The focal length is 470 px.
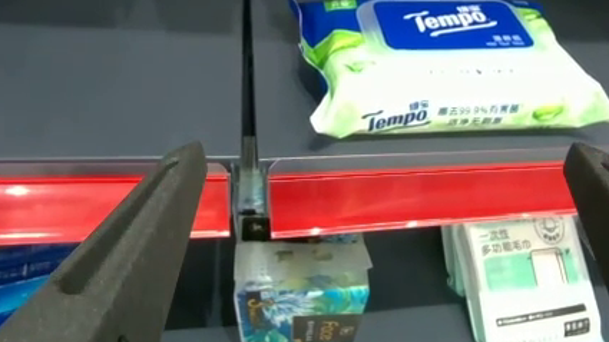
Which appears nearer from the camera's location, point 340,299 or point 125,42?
point 125,42

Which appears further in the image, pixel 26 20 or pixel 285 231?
pixel 26 20

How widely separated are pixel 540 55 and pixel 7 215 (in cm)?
32.3

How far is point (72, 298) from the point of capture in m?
0.08

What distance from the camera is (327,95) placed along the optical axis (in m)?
0.27

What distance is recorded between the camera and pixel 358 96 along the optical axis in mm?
266

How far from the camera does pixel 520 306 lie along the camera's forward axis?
0.62 metres

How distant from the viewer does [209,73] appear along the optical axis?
331mm

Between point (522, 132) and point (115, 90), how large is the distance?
0.875ft

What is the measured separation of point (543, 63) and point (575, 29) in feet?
0.55

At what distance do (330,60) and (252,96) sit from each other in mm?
78

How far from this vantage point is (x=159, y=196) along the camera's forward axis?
105mm

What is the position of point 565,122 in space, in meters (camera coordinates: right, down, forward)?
(0.173, -0.032, 0.297)

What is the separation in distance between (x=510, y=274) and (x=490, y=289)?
36mm

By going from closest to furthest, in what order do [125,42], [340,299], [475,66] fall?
[475,66]
[125,42]
[340,299]

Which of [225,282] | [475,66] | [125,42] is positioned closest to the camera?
[475,66]

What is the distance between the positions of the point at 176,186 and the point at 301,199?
0.17m

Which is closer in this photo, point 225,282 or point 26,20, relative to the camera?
point 26,20

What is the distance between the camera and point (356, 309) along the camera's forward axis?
494 millimetres

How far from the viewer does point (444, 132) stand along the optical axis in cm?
30.1

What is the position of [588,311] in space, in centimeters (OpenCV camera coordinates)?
(41.2, 20.4, 64.8)

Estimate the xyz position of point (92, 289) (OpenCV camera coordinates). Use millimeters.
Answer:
(-34, 19, 80)

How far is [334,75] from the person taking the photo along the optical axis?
0.27 meters
